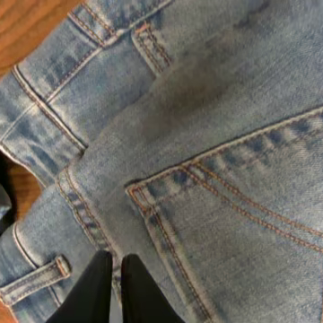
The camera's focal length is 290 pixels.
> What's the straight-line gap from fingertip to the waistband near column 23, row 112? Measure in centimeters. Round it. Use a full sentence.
The gap between the jaw tips and the waistband near column 23, row 112 is about 11 cm.
